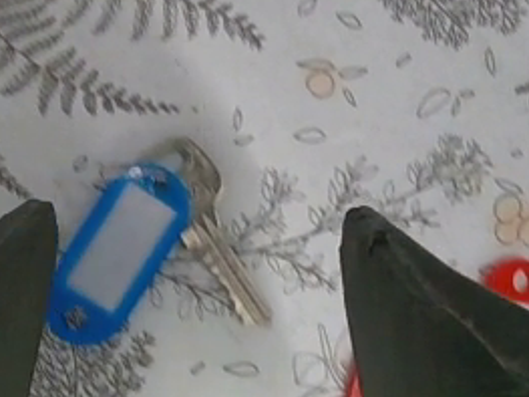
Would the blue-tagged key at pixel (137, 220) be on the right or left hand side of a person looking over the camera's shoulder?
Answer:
left
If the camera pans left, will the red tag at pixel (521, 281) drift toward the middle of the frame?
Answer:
no
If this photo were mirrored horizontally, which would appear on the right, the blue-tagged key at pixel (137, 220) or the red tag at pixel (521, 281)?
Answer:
the blue-tagged key
